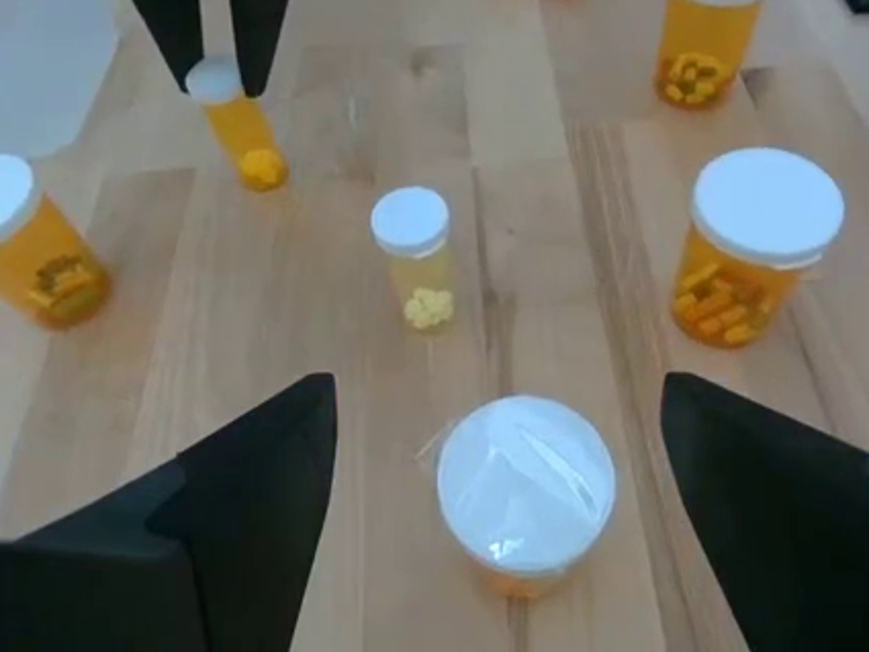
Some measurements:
Confirm or deny: the upright wide bottle @ (524, 489) is wider than 0.092 m. Answer yes or no.
Answer: No
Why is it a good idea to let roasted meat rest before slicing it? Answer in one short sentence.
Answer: Resting helps the meat keep its juices when it is cut.
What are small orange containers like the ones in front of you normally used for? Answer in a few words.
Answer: Storing prescription pills
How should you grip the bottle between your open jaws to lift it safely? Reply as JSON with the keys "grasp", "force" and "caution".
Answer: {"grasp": "close the jaws evenly on opposite sides of the bottle", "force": "gentle but firm", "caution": "keep it upright and avoid twisting the lid"}
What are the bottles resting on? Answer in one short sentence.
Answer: The bottles are resting on a wooden surface.
From where this photo was taken, how far away is the upright wide bottle @ (524, 489)?
Answer: Approximately 0.164 m
